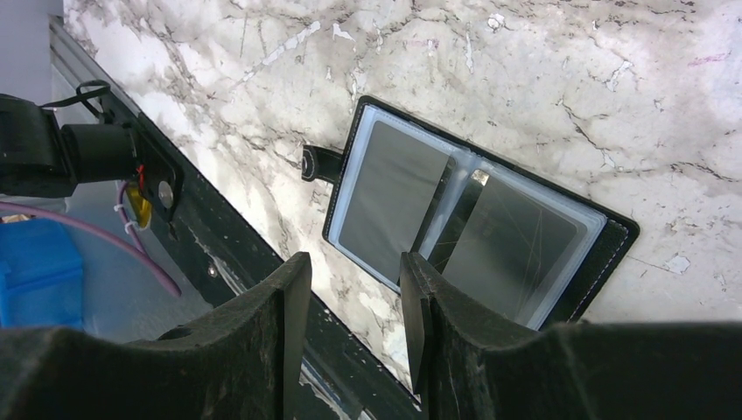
Is the card holder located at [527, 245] to your left, gripper-wise? Reply YES or NO.

NO

how far ahead of the gripper tips is the card holder along its axis
Report lengths in cm. No need to be exact.

About 2 centimeters

